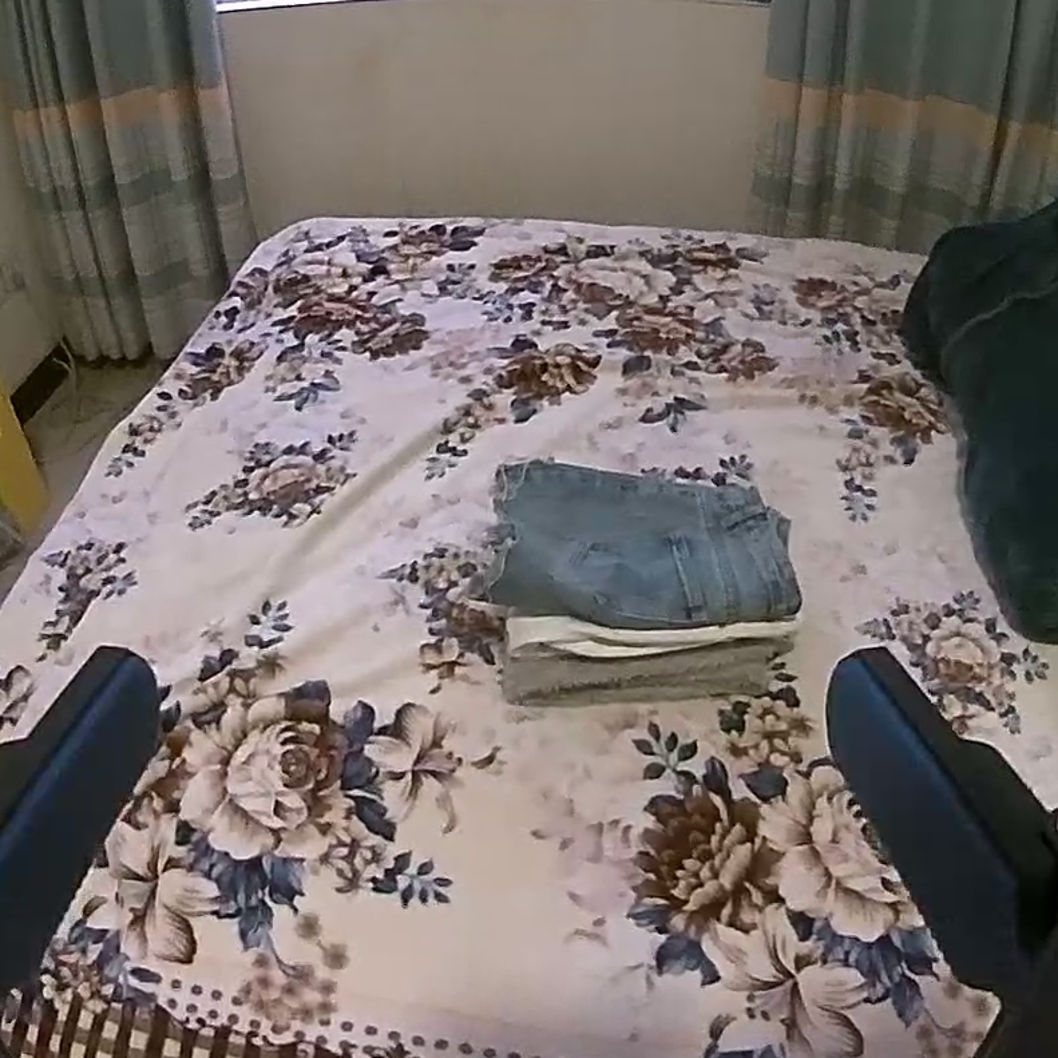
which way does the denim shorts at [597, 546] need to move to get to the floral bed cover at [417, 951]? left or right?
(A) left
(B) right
(A)
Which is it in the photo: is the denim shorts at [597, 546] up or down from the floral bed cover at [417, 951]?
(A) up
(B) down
(A)
